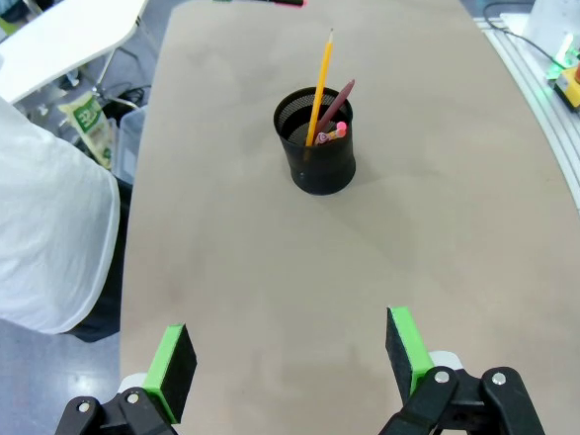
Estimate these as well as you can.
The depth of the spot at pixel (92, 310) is 62.0 centimetres.
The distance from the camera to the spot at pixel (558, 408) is 27.0 centimetres.
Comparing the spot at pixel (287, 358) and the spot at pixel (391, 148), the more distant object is the spot at pixel (391, 148).
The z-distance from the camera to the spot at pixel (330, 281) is 38.7 centimetres.
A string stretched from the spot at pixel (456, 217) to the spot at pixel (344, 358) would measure 20.4 centimetres.
